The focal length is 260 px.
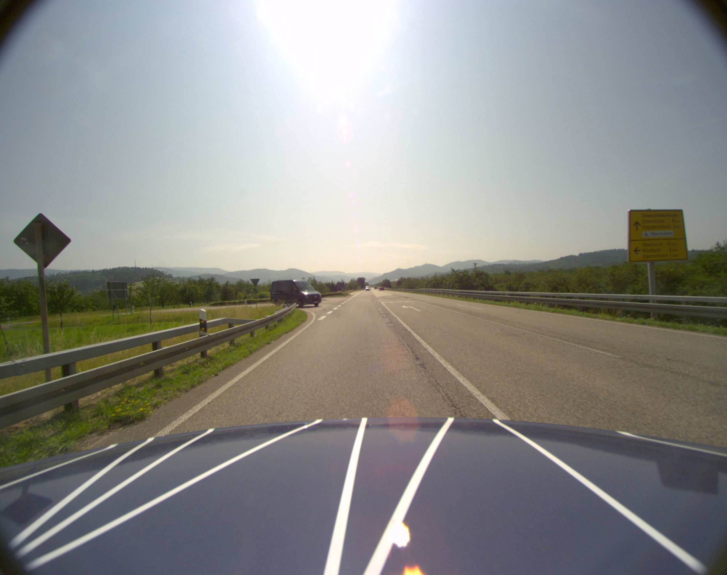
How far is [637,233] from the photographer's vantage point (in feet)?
32.3

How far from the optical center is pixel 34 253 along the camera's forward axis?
3.71 m

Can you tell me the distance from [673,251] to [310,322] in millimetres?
15267

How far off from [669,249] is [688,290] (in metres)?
19.6

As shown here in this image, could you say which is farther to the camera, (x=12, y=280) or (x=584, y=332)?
(x=12, y=280)

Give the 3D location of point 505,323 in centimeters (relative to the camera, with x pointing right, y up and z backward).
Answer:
(553, -130, -1007)

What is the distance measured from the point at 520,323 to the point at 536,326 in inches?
27.4

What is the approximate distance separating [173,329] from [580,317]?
23.6 metres

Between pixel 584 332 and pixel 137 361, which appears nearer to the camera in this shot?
pixel 137 361

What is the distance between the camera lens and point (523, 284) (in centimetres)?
4898

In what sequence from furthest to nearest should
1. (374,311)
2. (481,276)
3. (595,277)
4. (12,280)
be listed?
1. (12,280)
2. (481,276)
3. (595,277)
4. (374,311)

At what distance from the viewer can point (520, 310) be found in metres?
14.7

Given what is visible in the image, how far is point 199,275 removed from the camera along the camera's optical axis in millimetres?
71393

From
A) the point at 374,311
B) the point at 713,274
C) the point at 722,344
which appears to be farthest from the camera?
the point at 713,274

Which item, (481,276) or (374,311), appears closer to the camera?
(374,311)

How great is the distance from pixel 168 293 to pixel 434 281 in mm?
54130

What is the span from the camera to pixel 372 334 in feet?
29.5

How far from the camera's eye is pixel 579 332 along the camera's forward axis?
785 centimetres

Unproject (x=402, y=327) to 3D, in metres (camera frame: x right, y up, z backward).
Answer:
(1.45, -1.44, -9.82)

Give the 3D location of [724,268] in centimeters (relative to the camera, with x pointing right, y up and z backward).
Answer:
(3445, 208, -2446)

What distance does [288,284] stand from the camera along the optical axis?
23520mm

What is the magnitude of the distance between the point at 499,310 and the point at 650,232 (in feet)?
22.3

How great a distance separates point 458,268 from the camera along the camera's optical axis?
137ft
